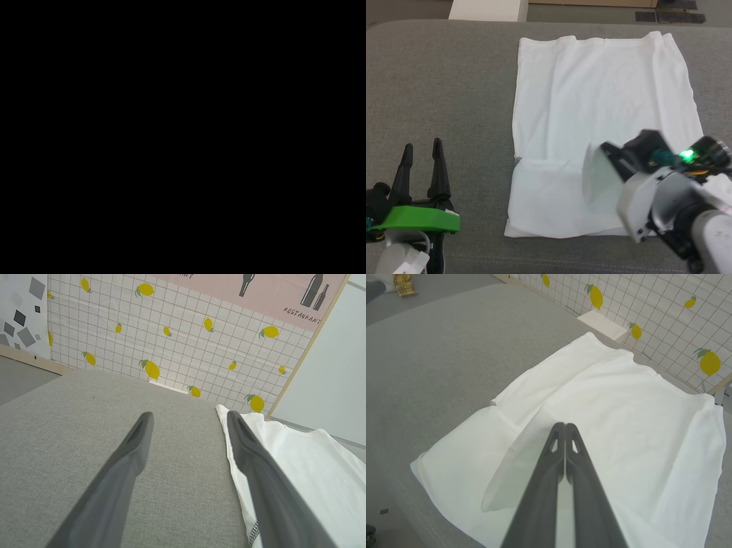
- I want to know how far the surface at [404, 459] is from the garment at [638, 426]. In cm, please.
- ~35.3cm.
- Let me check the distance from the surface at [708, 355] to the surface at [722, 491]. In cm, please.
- ~68.1cm.
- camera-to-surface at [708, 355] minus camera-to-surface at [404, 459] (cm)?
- ~43.6cm.
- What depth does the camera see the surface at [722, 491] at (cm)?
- ~25.6cm.
